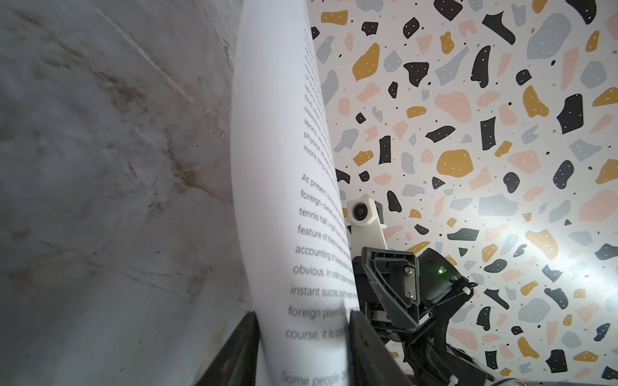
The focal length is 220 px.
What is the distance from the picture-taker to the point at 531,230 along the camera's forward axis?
0.44 m

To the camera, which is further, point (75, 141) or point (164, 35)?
point (164, 35)

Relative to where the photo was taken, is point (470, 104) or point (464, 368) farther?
point (470, 104)

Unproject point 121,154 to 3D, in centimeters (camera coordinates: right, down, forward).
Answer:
(-10.5, -2.6, 12.3)

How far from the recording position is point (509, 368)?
21.03 inches

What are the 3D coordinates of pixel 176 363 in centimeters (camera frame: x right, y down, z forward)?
(-8.2, 9.5, 13.7)

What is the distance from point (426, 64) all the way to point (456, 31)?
2.35 inches

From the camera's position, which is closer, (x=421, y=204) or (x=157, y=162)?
(x=157, y=162)

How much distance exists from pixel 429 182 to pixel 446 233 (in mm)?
116

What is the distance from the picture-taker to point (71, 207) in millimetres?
99

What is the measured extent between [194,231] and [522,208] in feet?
1.92

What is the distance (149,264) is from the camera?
5.09 inches

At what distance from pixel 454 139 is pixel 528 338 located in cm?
47.8

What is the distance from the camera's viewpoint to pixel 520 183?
1.378ft

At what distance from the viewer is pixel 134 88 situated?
0.14 metres

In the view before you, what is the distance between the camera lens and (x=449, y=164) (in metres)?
0.44

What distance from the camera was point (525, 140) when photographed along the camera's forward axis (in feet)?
1.31

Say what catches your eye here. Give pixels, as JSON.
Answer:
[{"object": "curled paper", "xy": [284, 167]}]
